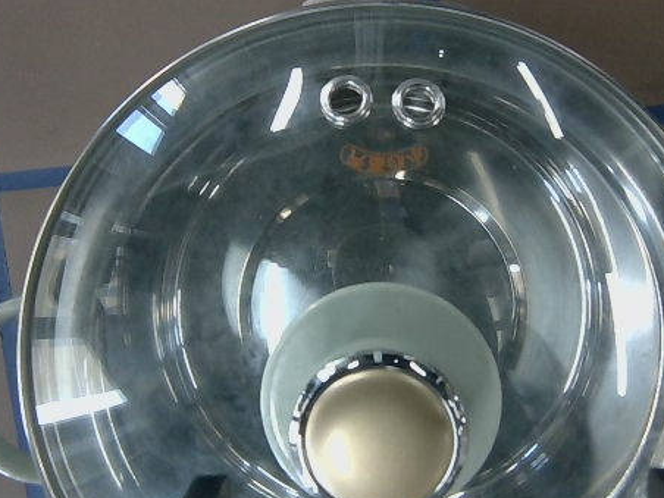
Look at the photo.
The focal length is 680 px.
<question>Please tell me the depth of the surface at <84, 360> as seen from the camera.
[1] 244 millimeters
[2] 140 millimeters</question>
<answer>1</answer>
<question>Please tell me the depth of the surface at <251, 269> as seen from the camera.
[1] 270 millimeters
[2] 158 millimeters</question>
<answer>1</answer>
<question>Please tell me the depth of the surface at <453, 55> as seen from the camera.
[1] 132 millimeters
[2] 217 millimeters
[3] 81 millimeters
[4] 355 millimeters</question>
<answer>2</answer>
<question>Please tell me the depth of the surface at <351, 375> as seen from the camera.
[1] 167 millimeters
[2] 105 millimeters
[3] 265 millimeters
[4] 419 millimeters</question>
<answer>1</answer>
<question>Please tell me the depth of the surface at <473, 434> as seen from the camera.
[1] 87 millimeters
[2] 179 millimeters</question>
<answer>2</answer>
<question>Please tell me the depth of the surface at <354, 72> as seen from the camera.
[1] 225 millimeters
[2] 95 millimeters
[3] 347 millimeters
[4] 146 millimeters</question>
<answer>1</answer>
